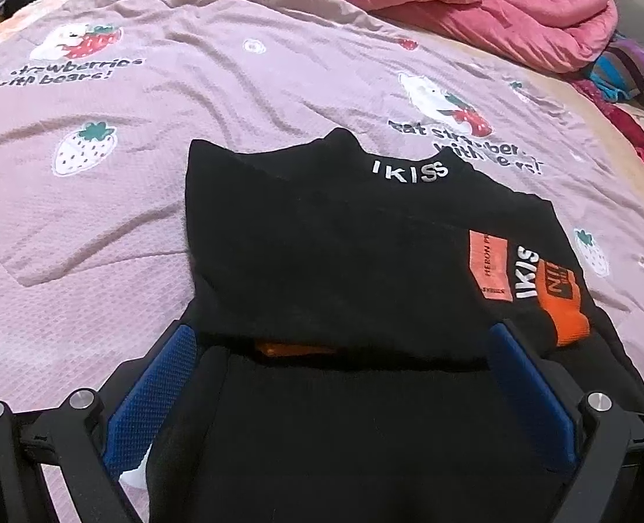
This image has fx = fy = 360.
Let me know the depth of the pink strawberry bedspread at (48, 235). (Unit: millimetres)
212 millimetres
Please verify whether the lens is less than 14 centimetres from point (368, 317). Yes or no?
no
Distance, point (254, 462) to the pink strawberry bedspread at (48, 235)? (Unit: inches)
8.4 inches
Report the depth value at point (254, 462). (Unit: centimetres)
16.1 centimetres
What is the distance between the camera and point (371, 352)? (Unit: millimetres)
214 millimetres
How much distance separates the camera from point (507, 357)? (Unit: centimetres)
9.4 centimetres
